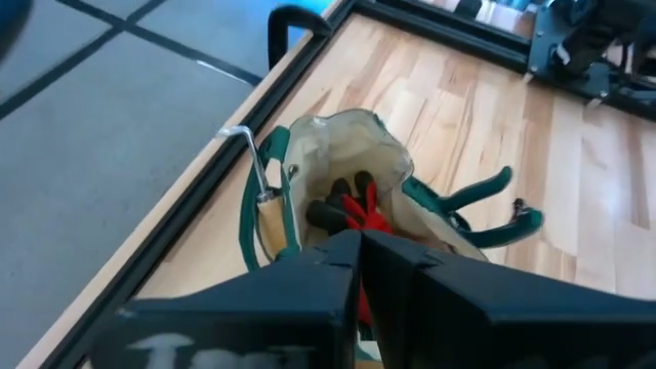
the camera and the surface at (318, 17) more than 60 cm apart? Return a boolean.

false

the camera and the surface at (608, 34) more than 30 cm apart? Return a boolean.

true

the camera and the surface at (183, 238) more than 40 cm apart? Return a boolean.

false

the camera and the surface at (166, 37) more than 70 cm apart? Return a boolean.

true

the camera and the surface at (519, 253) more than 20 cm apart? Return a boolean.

true

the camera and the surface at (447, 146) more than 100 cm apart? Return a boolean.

false

